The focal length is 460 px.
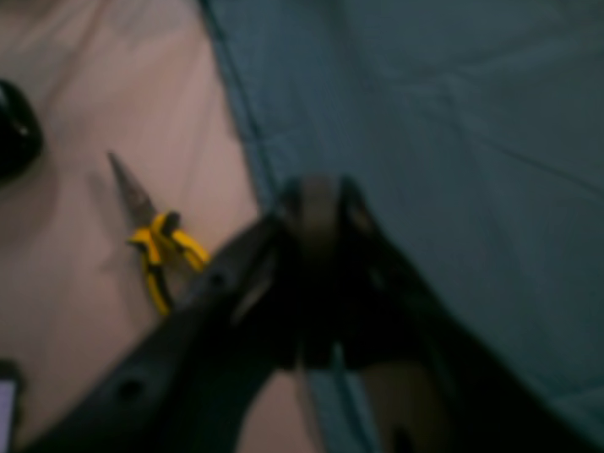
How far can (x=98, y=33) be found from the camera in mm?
428

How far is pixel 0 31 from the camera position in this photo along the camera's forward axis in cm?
44.7

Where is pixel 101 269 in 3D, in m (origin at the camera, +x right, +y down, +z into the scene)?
(-0.168, 0.036, 0.391)

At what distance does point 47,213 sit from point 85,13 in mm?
186

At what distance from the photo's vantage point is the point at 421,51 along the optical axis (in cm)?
37.1

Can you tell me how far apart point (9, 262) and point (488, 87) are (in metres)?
0.427

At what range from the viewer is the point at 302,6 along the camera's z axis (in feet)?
1.303

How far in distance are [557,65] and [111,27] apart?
14.95 inches

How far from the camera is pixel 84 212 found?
1.320 feet

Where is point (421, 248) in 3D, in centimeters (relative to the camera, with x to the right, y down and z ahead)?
(9.1, 1.7, 34.5)

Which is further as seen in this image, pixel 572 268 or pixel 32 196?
pixel 32 196

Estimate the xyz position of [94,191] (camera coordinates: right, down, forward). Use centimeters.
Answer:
(-17.8, -3.0, 40.4)

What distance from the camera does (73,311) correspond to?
39.0 centimetres

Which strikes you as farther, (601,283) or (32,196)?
(32,196)

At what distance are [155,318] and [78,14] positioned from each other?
28.8cm

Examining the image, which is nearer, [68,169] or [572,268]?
[572,268]

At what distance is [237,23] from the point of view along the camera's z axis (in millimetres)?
403

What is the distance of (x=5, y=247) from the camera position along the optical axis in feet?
1.349

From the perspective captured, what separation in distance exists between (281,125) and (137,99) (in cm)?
13.3

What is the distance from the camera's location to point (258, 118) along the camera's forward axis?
0.386 metres

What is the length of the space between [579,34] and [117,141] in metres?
0.383
